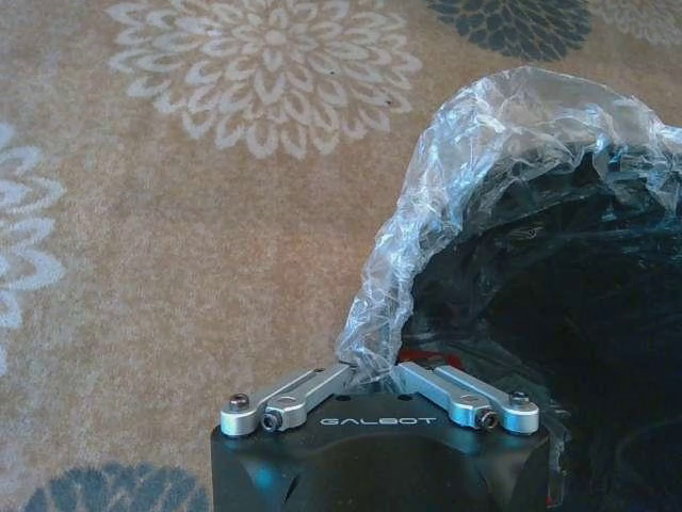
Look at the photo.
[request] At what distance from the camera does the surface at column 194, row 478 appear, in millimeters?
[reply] 381 millimeters.
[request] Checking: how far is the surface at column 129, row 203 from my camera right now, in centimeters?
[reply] 47.6 centimeters.
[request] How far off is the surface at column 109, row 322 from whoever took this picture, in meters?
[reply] 0.421 meters.
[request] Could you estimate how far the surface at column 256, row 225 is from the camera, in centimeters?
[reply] 49.8 centimeters.
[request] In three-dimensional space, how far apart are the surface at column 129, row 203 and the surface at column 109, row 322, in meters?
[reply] 0.140 meters.
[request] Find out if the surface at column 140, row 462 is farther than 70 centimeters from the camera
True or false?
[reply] False.
